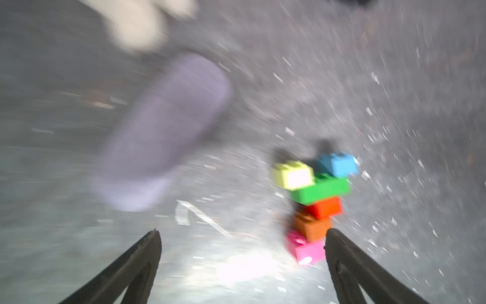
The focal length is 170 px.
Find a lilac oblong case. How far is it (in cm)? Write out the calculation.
Position in the image: (162, 131)
Endpoints: (109, 203), (212, 62)
Span in pixels = sqrt((212 - 109)^2 + (203 - 62)^2) = 175 px
Actual span: about 15.7 cm
Depth = focal length * actual span / span in pixels = 170 * 15.7 / 175 = 15.3 cm
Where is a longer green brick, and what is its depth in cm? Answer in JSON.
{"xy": [322, 191], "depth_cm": 19.3}
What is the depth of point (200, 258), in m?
0.189
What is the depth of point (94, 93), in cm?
17.8
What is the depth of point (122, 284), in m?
0.066
